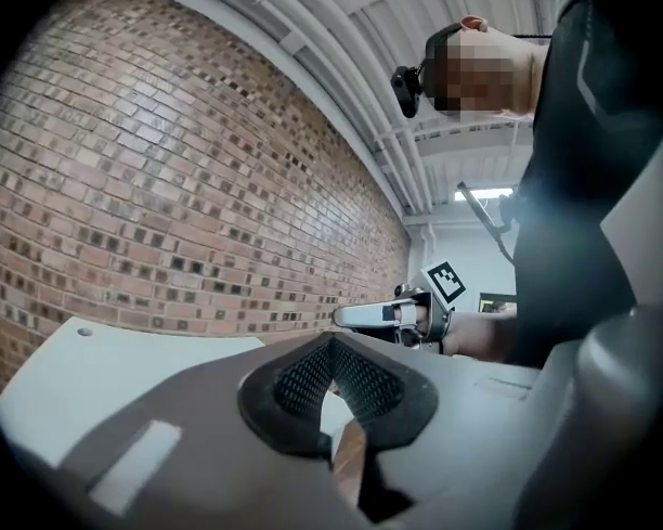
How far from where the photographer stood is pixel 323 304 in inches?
44.39

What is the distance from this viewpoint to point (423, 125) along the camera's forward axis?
3.994 feet

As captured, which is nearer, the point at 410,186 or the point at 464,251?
the point at 410,186

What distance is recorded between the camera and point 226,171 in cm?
58.0

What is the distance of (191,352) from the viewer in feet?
1.410

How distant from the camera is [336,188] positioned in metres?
1.160

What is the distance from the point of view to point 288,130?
2.582 feet

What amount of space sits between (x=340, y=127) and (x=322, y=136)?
1.076 feet

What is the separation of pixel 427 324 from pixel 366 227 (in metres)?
1.430

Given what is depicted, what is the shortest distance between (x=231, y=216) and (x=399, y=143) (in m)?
1.586

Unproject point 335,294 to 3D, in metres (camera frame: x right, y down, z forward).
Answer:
(0.029, 0.221, 1.221)

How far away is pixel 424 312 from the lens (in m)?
0.216

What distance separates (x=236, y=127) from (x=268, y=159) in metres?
0.230

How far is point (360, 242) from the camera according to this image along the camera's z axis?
4.809ft

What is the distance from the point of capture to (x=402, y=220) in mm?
2506

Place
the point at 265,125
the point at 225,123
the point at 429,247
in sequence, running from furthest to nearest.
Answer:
the point at 429,247 → the point at 265,125 → the point at 225,123

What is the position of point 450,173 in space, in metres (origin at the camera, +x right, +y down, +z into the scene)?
(1.771, -1.324, 1.912)

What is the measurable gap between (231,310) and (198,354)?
0.242 m

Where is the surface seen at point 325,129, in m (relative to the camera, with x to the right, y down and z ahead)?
(-0.041, -1.038, 1.023)

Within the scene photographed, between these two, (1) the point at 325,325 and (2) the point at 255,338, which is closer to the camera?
(2) the point at 255,338

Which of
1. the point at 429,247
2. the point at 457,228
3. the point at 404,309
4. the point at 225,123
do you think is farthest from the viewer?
the point at 429,247

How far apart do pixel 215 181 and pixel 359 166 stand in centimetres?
128.8
